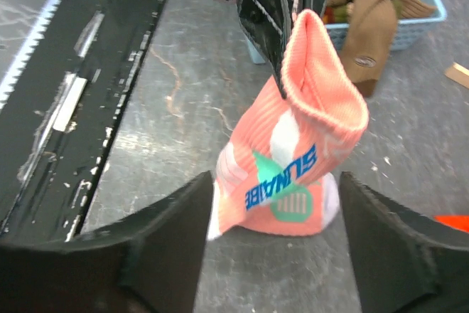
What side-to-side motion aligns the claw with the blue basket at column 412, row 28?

Right 7.6 in.

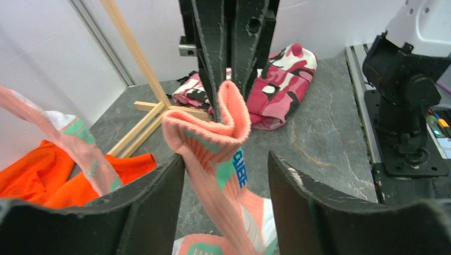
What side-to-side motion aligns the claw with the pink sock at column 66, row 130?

Left 8.2 in.

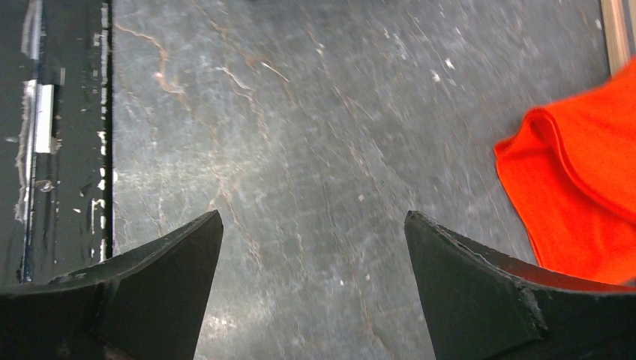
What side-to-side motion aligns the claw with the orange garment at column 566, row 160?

Right 9.3 in.

